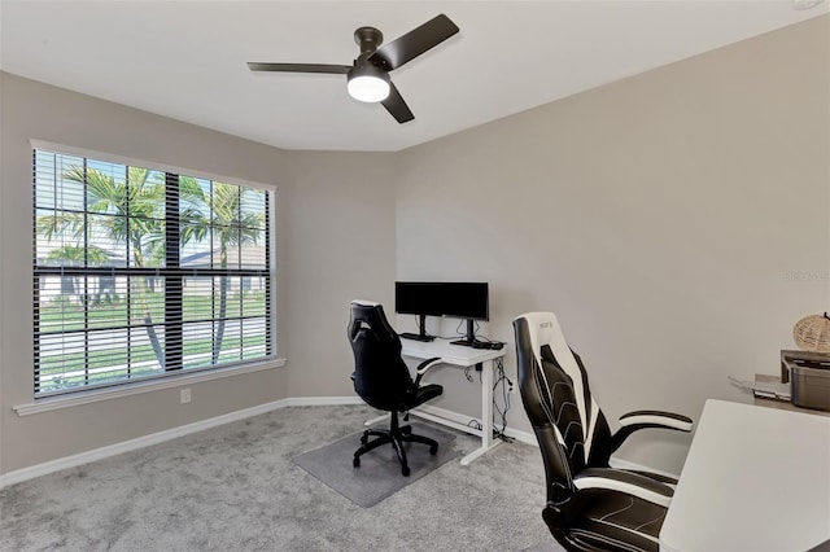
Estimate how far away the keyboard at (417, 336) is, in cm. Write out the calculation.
Edge pixels: (398, 335), (434, 339)
Physical size: about 33.4 cm
Size in pixels = sqrt((434 - 398)^2 + (339 - 335)^2) = 36 px
Focal length: about 380 px
Depth = focal length * physical size / size in pixels = 380 * 33.4 / 36 = 352.6 cm
